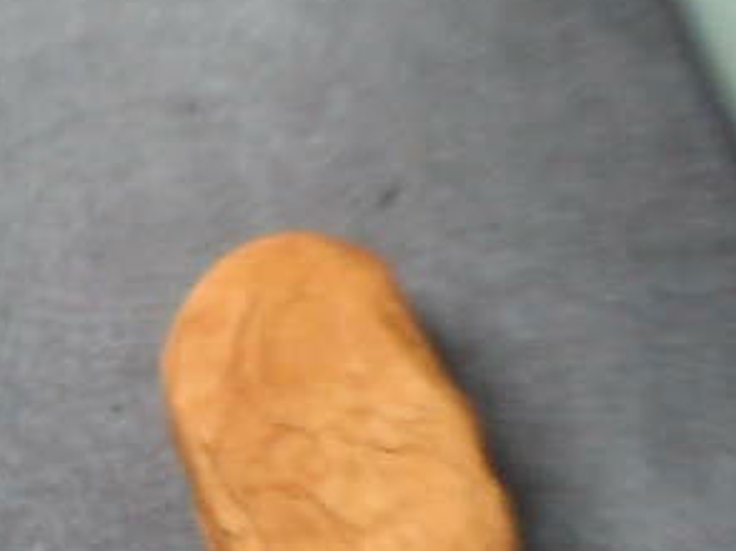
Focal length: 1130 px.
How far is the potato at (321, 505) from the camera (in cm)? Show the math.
Actual span ≈ 4.6 cm
Edge pixels: (205, 539), (485, 458)
Span in pixels = √((485 − 205)² + (539 − 458)²) = 291 px
Depth = focal length × actual span / span in pixels = 1130 × 4.6 / 291 = 17.9 cm
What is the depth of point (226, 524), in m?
0.176
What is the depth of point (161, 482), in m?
0.223
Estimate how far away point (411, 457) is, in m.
0.177
